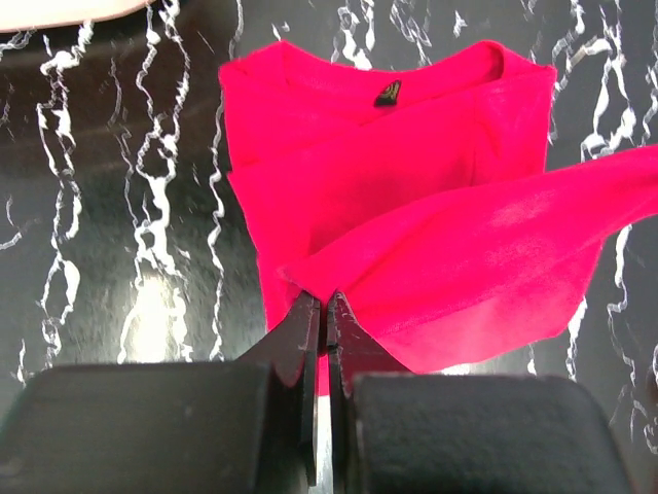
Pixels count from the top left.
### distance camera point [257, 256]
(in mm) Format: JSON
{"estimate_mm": 275}

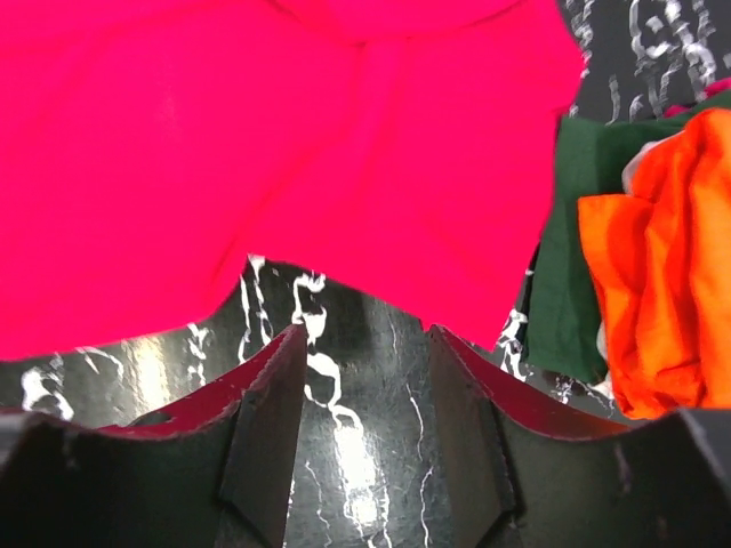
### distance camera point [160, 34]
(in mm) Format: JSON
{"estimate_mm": 286}

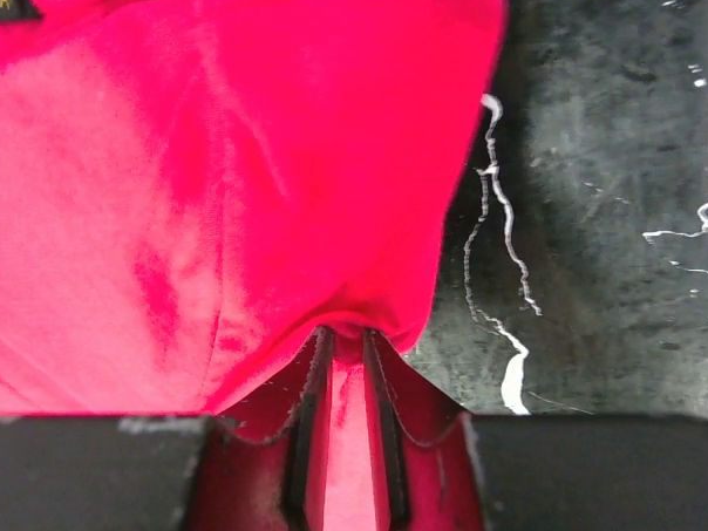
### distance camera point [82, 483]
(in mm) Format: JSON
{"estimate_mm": 31}

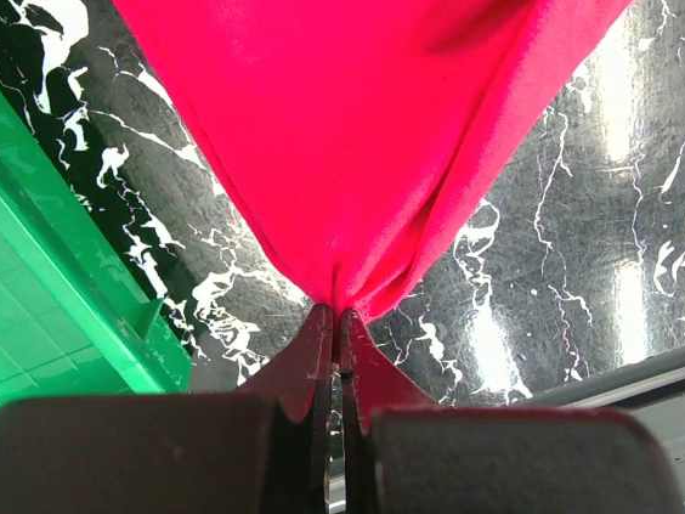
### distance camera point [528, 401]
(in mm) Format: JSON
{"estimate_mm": 310}

